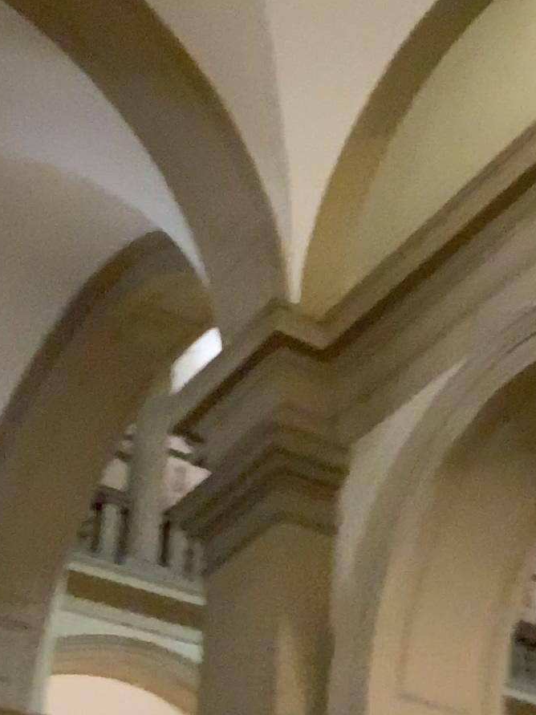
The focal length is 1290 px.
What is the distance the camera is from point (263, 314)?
4.93m

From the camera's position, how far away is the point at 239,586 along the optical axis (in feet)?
14.7

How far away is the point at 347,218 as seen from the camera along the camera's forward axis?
16.0 ft

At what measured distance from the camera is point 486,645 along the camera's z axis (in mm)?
4241

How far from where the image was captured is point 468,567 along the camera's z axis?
167 inches

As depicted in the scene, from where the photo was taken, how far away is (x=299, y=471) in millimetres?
4611

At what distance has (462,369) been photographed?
411 cm

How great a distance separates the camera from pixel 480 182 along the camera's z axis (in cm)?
415
